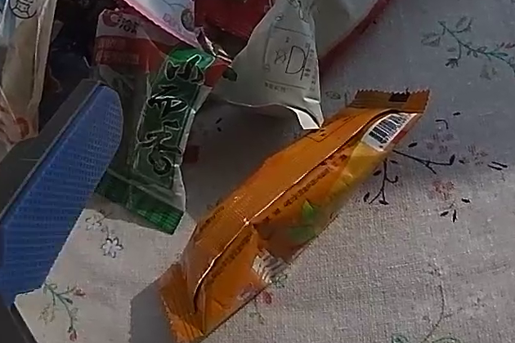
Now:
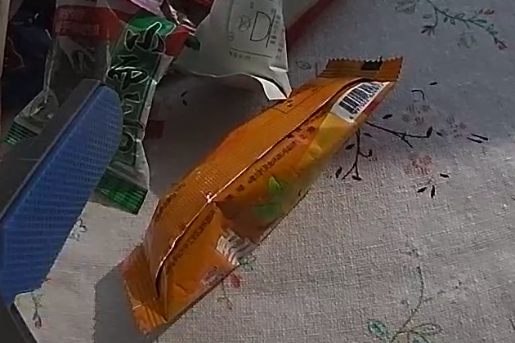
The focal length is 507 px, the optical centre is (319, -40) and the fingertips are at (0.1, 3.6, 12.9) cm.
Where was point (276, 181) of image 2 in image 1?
[310, 205]
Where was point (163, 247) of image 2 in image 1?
[201, 265]
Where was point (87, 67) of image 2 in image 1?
[126, 94]
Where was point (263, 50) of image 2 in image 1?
[298, 82]
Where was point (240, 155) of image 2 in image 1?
[275, 180]
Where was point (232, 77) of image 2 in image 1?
[267, 107]
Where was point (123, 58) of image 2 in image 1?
[163, 88]
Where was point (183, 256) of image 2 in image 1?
[221, 274]
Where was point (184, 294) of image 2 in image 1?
[221, 309]
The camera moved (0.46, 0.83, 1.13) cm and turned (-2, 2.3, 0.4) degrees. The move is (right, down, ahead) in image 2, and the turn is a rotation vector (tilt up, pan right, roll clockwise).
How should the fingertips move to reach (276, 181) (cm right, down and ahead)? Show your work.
Same point in image 1: (310, 205)
Lens distortion: too large to triangulate
Estimated depth ≈ 14.6 cm
Right of the camera ≈ -1.3 cm
Down from the camera ≈ 6.9 cm
Offset = (right, down, depth) - fingertips = (-1.3, 6.9, 14.6) - (0.1, 3.6, 12.9) = (-1.4, 3.3, 1.7) cm
Is that point where the fingertips would close? no
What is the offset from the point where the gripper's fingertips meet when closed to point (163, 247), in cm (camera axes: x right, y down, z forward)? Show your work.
Same point in image 1: (201, 265)
Lens distortion: too large to triangulate
Estimated depth ≈ 13.1 cm
Right of the camera ≈ -4.8 cm
Down from the camera ≈ 8.7 cm
Offset = (right, down, depth) - fingertips = (-4.8, 8.7, 13.1) - (0.1, 3.6, 12.9) = (-4.9, 5.1, 0.2) cm
Is that point where the fingertips would close? no
